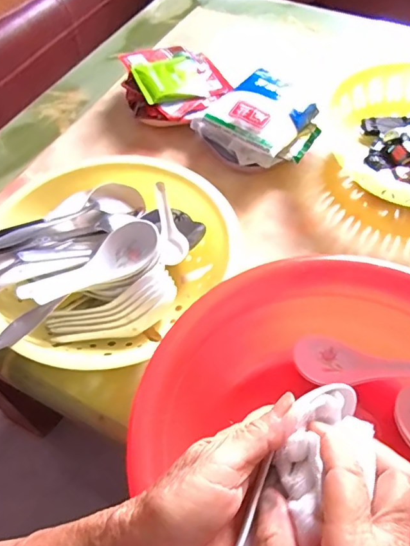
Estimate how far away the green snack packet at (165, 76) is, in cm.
63.5
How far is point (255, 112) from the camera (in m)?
0.565
